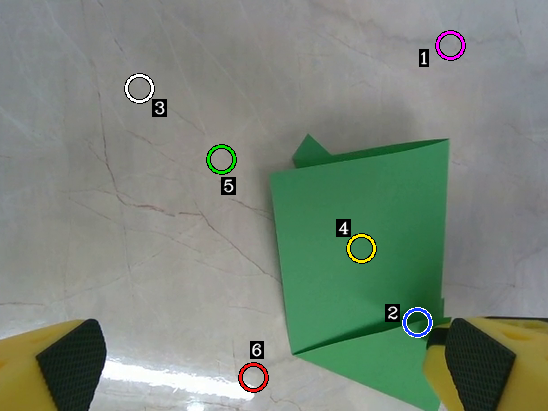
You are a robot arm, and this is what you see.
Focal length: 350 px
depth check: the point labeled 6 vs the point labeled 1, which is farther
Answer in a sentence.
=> Between the point labeled 6 and the point labeled 1, the more distant from the lens is the point labeled 1.
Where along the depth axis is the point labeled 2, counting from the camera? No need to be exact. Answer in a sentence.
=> The distance from the camera to the point labeled 2 is 21 centimeters.
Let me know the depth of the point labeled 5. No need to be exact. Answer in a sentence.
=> The range from the camera to the point labeled 5 is 16 centimeters.
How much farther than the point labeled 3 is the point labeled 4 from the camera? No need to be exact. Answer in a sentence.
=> In this image, the point labeled 4 is behind the point labeled 3 by roughly 5 centimeters.
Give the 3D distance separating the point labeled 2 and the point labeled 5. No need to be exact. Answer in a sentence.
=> The point labeled 5 lies at a distance from the point labeled 2 of about 15 centimeters.
